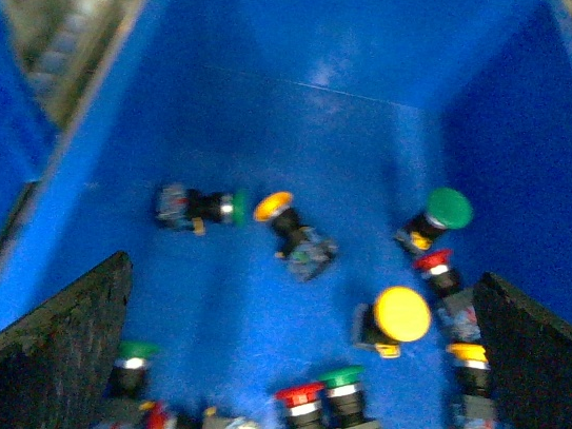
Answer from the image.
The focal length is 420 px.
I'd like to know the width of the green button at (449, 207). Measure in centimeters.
About 3.9 cm, judging by the image.

